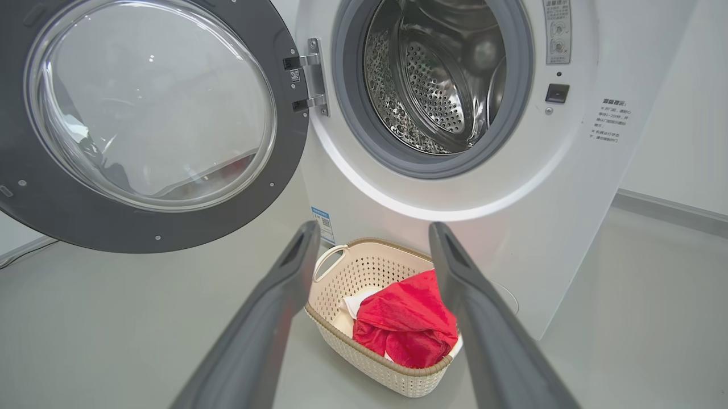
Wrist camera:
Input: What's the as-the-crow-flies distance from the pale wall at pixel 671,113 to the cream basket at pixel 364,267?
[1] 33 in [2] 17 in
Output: [1] 33 in
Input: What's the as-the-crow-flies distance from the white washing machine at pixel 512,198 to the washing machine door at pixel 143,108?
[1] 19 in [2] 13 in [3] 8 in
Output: [1] 19 in
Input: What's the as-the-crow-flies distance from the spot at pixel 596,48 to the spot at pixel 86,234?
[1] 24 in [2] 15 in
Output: [1] 24 in
